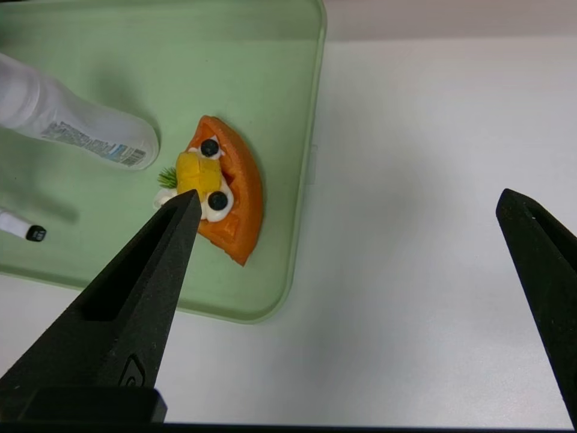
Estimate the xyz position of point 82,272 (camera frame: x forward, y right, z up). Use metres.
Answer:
(0.358, -0.182, -0.050)

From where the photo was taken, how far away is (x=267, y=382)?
29.2 cm

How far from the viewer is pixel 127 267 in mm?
87

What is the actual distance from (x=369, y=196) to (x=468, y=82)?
108 millimetres

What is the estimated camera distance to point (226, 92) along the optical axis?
13.13 inches

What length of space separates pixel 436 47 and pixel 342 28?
2.98 inches

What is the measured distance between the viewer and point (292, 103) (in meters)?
0.31

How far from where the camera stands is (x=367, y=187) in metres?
0.29

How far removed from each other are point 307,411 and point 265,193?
16.4 cm

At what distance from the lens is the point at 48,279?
36.9 centimetres

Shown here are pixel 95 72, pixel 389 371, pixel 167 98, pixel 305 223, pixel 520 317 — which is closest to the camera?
pixel 520 317

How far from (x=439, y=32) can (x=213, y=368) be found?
309mm

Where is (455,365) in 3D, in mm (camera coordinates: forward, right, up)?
(251, 111, -99)

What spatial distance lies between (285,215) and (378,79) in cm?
12.6

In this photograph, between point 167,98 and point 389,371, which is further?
point 167,98

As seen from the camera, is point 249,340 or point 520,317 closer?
point 520,317

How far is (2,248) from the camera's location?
0.39 meters

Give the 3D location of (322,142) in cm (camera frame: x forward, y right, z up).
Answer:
(30.2, 2.7, 5.7)

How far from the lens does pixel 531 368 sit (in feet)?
0.78

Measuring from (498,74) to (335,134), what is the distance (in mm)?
123

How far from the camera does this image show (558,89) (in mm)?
252

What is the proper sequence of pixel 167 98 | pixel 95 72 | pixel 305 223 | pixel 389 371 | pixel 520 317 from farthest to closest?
1. pixel 95 72
2. pixel 167 98
3. pixel 305 223
4. pixel 389 371
5. pixel 520 317

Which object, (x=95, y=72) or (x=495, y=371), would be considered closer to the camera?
(x=495, y=371)
